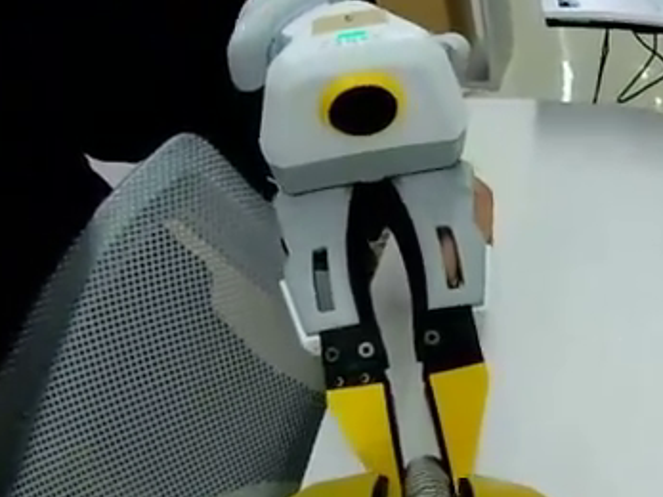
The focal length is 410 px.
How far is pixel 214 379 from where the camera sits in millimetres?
228

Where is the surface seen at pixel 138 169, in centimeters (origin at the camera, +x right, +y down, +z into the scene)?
(-11.0, -4.7, 20.8)

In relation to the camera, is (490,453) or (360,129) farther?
(490,453)

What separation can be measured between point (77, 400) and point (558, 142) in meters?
0.428

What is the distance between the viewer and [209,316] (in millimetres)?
230

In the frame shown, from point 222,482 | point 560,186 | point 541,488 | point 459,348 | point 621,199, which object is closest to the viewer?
point 459,348

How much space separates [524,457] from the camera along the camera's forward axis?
0.593ft

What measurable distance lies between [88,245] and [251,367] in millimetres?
124

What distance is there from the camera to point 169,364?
8.37 inches

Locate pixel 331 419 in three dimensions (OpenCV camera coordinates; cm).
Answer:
(-0.3, 10.7, 24.0)

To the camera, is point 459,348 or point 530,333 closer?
point 459,348

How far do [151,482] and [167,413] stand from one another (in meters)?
0.043

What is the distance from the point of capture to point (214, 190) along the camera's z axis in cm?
23.5

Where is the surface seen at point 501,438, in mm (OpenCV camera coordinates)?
(93, 106, 193)

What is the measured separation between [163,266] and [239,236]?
52 millimetres

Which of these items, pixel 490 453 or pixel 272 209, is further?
pixel 272 209

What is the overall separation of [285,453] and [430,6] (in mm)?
1913

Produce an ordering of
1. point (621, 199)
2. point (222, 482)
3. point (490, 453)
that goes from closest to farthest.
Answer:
point (490, 453) → point (222, 482) → point (621, 199)

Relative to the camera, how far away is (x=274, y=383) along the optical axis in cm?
25.1

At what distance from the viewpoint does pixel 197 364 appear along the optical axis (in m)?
0.223

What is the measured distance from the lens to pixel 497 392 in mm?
212

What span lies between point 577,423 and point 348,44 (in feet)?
0.717

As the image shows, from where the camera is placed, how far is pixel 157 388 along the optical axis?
20.5 centimetres
